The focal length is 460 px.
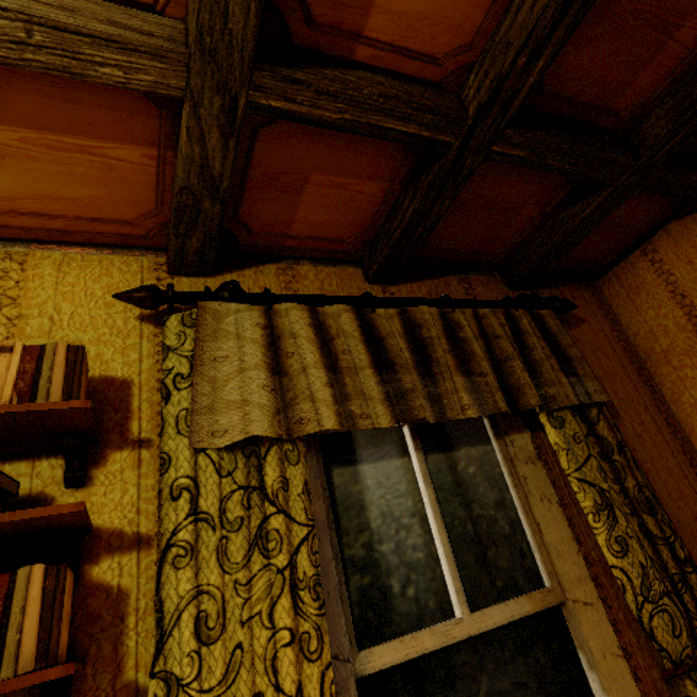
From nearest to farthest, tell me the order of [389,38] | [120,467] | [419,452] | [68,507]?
[68,507], [389,38], [120,467], [419,452]

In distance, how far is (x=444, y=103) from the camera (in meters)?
1.40

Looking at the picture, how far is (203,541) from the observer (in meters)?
1.24

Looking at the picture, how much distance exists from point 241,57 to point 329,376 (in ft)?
3.14

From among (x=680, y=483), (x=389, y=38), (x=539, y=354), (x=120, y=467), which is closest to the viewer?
(x=389, y=38)

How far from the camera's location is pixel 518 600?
167 centimetres

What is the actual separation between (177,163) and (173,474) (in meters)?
0.92

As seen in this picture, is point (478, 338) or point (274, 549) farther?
point (478, 338)

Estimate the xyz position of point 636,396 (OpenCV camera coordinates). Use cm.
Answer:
(152, 24, 241)

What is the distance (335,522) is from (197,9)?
1514 mm

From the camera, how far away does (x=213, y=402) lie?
1410 mm

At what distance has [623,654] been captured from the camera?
1687 mm

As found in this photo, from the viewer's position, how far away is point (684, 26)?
140cm

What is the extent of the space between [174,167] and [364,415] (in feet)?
3.37

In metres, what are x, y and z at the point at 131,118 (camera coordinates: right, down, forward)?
(-0.63, -0.68, 1.32)

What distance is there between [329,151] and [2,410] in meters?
1.20

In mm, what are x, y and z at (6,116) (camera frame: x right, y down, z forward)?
(-932, -638, 1255)

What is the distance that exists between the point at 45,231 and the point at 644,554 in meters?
2.44

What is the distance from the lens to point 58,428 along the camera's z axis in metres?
1.28

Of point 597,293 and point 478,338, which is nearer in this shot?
point 478,338

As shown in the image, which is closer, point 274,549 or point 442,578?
point 274,549

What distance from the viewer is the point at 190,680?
111 cm

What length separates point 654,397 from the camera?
2453 millimetres
